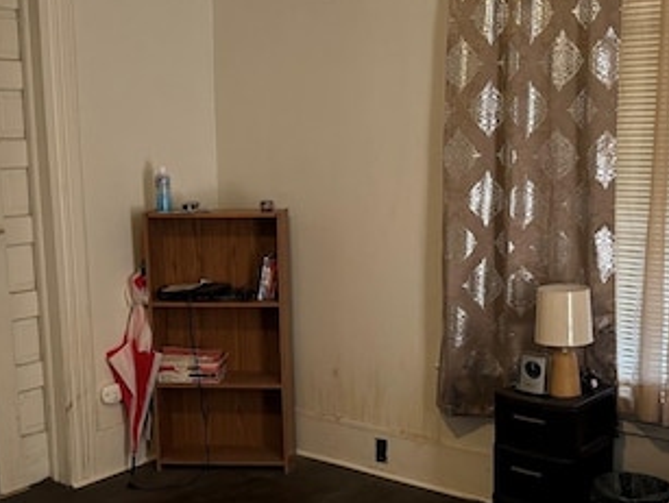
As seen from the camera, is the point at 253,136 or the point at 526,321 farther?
the point at 253,136

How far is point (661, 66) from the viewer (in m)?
3.09

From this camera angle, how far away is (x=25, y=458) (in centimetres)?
392

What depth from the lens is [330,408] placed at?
13.8 feet

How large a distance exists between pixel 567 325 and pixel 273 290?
145cm

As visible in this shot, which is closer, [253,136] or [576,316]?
[576,316]

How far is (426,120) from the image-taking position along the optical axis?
3741 millimetres

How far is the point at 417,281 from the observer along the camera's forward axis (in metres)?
3.85

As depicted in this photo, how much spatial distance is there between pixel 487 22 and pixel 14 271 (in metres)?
2.12

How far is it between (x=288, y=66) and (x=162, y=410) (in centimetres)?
166

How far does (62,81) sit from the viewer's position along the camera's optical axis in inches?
149

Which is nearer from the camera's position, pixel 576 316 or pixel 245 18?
pixel 576 316

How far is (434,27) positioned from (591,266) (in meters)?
1.15

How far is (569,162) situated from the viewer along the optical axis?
3258 mm

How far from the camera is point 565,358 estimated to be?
10.3ft

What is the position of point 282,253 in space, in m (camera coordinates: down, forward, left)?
(0.01, 4.00, 0.22)

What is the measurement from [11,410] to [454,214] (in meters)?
2.01

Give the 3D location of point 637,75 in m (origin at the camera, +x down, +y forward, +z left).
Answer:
(-0.59, 3.18, -1.03)

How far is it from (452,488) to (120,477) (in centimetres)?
146

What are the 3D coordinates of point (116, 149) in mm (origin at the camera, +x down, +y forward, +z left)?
(-436, 4032, 937)

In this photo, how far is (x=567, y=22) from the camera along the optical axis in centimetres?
324
